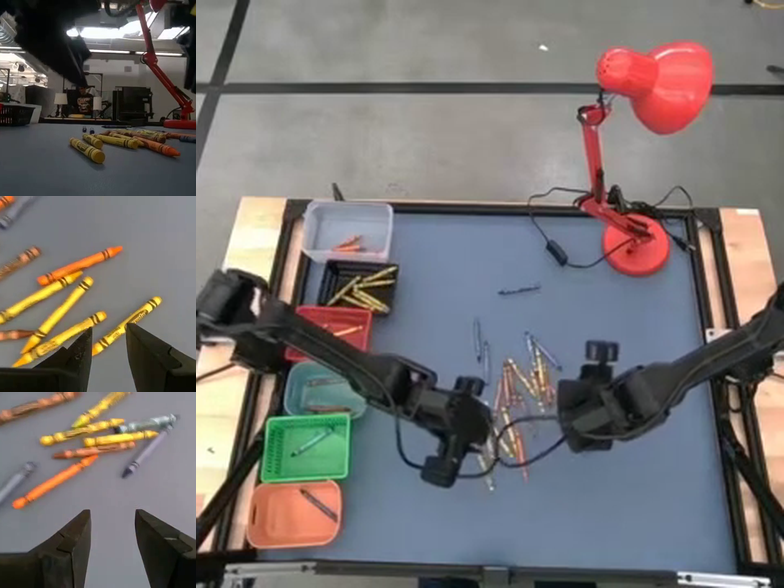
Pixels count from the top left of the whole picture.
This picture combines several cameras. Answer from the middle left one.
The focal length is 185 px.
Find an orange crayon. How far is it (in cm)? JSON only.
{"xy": [81, 265], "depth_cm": 18.2}
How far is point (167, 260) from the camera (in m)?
0.20
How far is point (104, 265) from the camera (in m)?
0.19
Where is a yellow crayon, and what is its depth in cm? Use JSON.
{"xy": [138, 314], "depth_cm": 17.4}
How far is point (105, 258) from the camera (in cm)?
18.8
